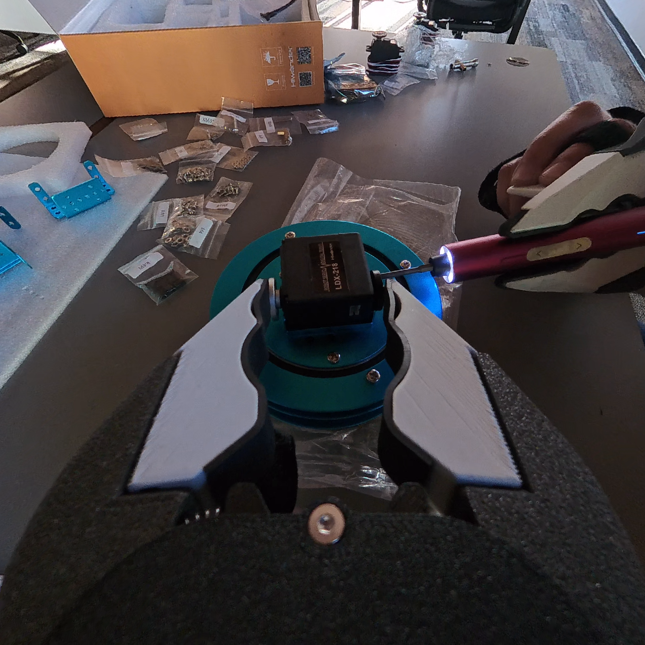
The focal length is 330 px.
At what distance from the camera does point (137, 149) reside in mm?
381

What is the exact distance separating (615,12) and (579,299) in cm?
438.4

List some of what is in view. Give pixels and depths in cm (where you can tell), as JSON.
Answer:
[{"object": "clear plastic bag", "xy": [384, 202]}, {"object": "open orange box", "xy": [204, 59], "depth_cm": 37.5}, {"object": "black servo block", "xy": [323, 278], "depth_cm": 14.7}, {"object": "screwdriver", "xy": [565, 251], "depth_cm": 15.2}]

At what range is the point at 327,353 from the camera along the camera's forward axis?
0.15 meters

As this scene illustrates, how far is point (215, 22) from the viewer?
42.8 cm

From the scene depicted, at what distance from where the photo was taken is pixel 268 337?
0.521 ft

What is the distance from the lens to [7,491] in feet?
0.64

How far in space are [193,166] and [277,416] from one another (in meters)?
0.32

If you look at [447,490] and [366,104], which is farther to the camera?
[366,104]

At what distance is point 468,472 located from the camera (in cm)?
6.3

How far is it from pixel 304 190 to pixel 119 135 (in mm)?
256

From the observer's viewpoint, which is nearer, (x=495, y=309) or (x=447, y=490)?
(x=447, y=490)

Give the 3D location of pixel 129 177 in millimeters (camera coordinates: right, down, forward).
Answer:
(-202, -154, 344)

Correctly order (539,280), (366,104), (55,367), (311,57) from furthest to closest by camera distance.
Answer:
(366,104) > (311,57) > (55,367) > (539,280)

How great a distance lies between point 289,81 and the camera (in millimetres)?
401

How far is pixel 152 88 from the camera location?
1.299 feet

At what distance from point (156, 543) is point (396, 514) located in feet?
0.12

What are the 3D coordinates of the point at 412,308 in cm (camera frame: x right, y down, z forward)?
(3.1, -0.5, 11.1)
